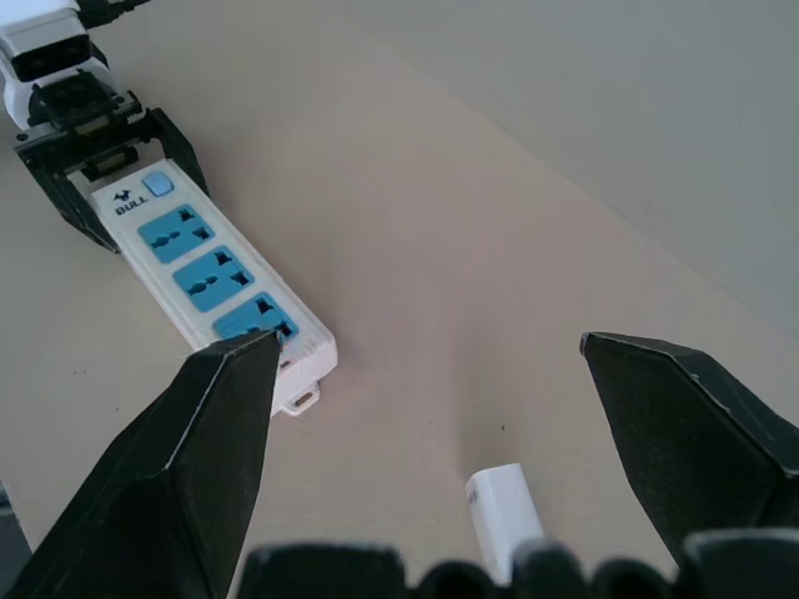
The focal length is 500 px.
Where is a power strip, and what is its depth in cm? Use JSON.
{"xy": [209, 280], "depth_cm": 24.7}
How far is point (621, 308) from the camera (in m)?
0.298
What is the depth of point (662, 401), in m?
0.076
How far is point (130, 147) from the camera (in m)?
0.303
